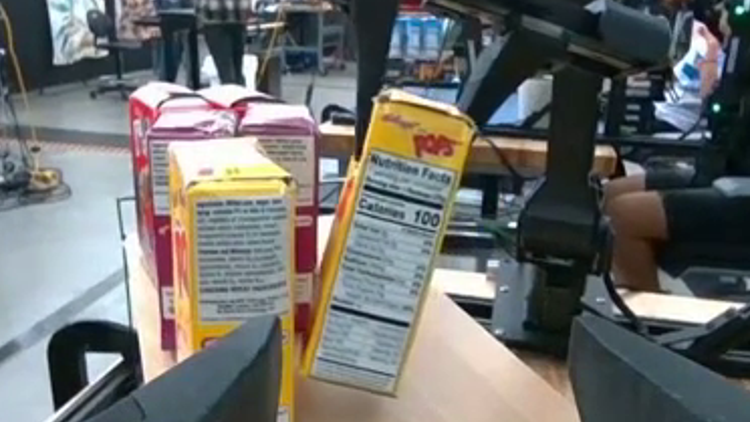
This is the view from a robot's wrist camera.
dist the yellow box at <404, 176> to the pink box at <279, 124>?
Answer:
Around 10.0cm.
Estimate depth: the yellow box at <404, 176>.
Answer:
The camera is 27.2cm from the yellow box at <404, 176>.
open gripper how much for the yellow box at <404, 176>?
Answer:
Maybe 4.5cm.
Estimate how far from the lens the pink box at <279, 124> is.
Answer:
That's 34.4cm.
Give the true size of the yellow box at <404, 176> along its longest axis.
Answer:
Around 12.8cm, longest side.
